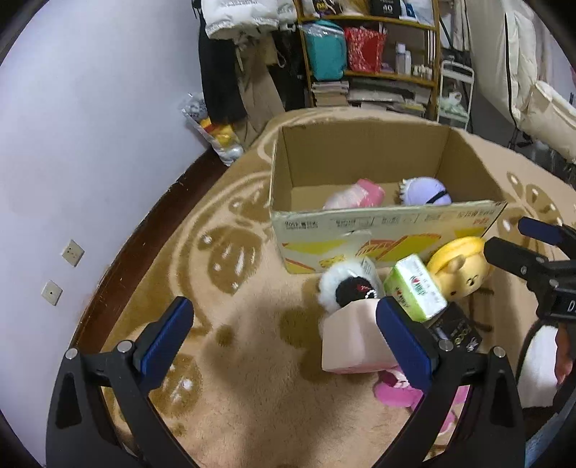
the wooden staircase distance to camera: Wooden staircase not found
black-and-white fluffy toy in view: YES
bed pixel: Can't see any bed
